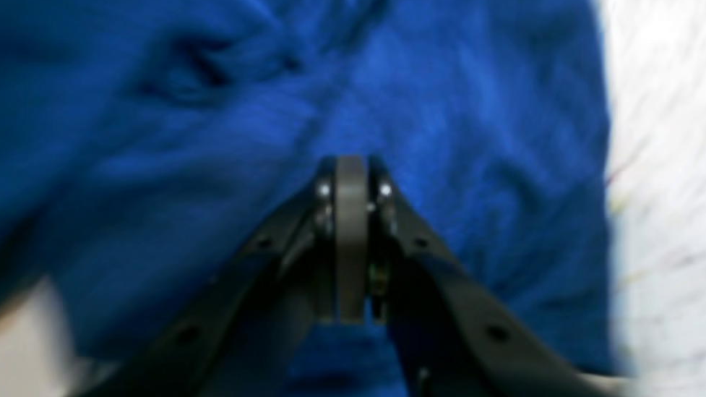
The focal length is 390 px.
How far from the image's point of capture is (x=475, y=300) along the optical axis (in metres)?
0.069

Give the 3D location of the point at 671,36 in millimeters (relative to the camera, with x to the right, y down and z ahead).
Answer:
(230, -117, 285)

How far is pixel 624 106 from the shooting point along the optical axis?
10.03 inches

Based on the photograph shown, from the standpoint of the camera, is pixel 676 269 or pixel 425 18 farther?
pixel 676 269

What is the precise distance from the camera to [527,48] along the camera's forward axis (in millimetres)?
228

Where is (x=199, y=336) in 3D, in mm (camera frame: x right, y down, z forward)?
(-24, 22, 61)

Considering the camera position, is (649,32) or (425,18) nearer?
(425,18)

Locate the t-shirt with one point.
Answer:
(239,128)

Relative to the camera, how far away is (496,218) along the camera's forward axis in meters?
0.195

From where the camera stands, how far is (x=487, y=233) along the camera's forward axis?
0.192 meters

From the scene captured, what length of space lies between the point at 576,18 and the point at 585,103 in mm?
53

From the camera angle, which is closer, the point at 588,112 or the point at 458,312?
the point at 458,312

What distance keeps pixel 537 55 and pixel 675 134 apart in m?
0.121

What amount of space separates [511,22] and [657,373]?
21.6cm

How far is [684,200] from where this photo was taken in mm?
256

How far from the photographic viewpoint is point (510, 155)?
0.659ft

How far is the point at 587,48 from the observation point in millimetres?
237

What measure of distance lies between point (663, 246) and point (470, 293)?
0.243 metres
